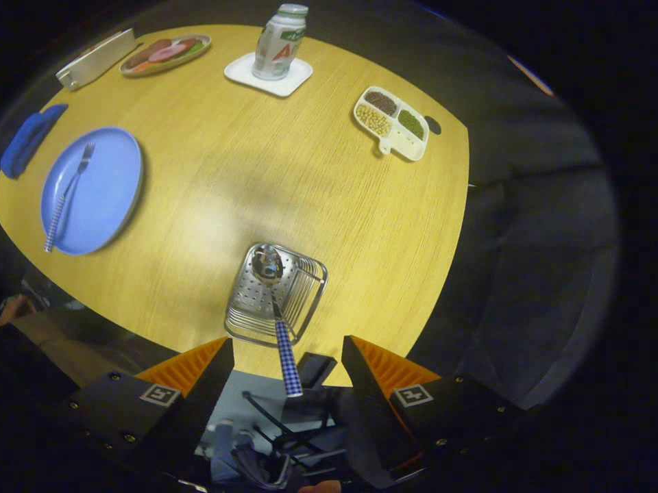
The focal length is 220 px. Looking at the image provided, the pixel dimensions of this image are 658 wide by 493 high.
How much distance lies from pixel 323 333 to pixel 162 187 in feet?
1.088

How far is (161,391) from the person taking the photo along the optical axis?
0.168 feet

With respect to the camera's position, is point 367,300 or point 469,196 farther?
point 469,196

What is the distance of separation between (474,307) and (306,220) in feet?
1.672

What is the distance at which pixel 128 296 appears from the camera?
0.671 feet

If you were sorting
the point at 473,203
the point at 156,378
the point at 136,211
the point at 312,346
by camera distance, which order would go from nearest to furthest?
the point at 156,378 → the point at 136,211 → the point at 312,346 → the point at 473,203

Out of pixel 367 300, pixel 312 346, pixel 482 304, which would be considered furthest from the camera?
pixel 482 304

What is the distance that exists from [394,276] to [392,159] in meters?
0.228

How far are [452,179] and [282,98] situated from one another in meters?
0.381

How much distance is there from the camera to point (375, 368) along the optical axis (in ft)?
0.335

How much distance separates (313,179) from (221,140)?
0.146 meters

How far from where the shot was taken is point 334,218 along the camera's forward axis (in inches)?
12.46

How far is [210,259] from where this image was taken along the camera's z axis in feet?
0.834

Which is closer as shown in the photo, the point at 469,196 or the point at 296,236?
the point at 296,236

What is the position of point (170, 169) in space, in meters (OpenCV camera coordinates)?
(-0.204, -0.123, 0.228)

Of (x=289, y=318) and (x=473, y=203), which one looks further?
(x=473, y=203)

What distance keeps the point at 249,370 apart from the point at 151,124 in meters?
0.460

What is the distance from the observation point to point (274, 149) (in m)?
0.282

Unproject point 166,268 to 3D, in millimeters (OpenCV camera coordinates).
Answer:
(-205, 31, 230)

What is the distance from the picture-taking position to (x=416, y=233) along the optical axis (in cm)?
37.6

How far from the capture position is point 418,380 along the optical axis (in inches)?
3.38

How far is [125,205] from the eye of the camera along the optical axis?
19.7cm

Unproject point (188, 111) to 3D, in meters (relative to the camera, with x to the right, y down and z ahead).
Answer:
(-0.197, -0.240, 0.227)
